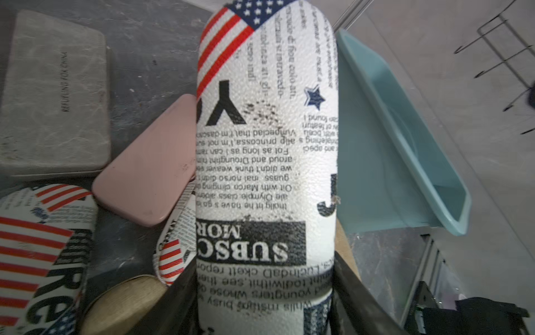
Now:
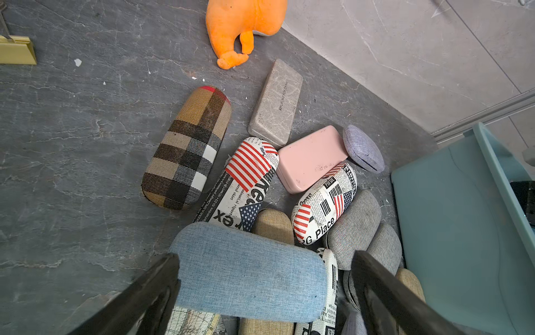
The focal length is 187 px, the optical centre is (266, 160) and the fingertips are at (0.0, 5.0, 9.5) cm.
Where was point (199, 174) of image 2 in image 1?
out of view
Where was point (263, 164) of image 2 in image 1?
[46, 240]
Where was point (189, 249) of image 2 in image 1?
out of view
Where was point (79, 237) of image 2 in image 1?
out of view
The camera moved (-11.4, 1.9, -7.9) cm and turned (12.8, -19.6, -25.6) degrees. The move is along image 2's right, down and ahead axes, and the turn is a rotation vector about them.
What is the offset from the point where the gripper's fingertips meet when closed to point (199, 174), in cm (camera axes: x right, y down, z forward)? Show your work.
Match in image 1: out of view, so can't triangulate
Estimated depth ≈ 20.4 cm
Right of the camera = (x − centre x) × depth / focal length = (199 − 266) × 20.4 / 187 = -7.3 cm
Down from the camera = (y − centre y) × depth / focal length = (174 − 160) × 20.4 / 187 = 1.5 cm
Offset = (right, down, depth) − fingertips = (-7.3, 1.5, 20.4) − (0.0, 5.0, 9.5) = (-7.3, -3.5, 10.9) cm
Between the fingers? no
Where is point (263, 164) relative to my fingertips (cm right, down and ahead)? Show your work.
Match in image 1: (46, 240)
Lens distortion: small
With the camera's turn undone = (46, 240) rotated by (-12.8, 19.6, 25.6) degrees = (134, 190)
Shift in x = 134 − 263 = -129 px
Pixels from centre = 134 − 266 = -132 px
Depth = (focal length × move right − pixels from centre × move ahead) / shift = (187 × (-11.4) − (-132) × (-7.9)) / (-129) = (-2131.8 − 1042.8) / (-129) = -3174.6 / (-129) = 24.6 cm
Right of the camera = (x − centre x) × depth / focal length = (263 − 266) × 24.6 / 187 = -0.4 cm
Down from the camera = (y − centre y) × depth / focal length = (164 − 160) × 24.6 / 187 = 0.5 cm
Offset = (right, down, depth) − fingertips = (-0.4, 0.5, 24.6) − (0.0, 5.0, 9.5) = (-0.4, -4.5, 15.1) cm
Between the fingers? no
